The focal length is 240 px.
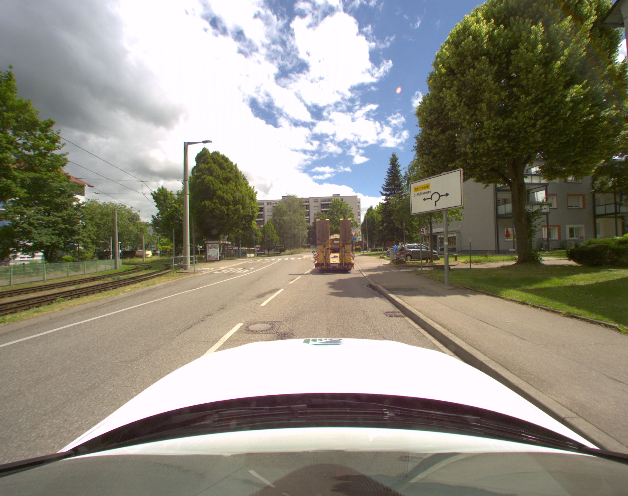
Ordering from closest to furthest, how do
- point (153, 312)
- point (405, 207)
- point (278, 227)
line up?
point (153, 312)
point (405, 207)
point (278, 227)

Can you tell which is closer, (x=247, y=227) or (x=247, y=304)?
(x=247, y=304)

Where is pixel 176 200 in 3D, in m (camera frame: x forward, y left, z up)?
(49.40, 27.84, 9.42)

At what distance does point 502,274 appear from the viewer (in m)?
10.0

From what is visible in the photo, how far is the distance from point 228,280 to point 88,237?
2579 cm

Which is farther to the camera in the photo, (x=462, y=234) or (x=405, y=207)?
(x=462, y=234)

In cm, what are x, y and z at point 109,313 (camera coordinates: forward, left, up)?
(613, 511, -161)

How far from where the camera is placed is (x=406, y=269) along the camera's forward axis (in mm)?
15017

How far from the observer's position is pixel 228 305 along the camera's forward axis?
6.74 meters

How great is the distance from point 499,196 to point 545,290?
23529 millimetres

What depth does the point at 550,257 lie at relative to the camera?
18.7 m

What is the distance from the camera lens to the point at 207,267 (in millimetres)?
19349

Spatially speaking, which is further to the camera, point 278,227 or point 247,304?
point 278,227

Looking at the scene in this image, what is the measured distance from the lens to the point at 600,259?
10.1 metres

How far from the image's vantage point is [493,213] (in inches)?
932

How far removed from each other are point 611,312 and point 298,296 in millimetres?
6978

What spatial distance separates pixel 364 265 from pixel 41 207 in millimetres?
29286

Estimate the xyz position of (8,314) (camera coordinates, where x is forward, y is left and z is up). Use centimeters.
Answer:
(664, 818, -176)

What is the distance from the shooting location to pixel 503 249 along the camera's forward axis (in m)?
23.7

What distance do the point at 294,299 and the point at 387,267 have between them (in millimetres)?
11265

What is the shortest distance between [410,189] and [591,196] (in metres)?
31.0

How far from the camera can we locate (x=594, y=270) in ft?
30.1

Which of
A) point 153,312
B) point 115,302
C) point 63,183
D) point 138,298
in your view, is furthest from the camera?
point 63,183
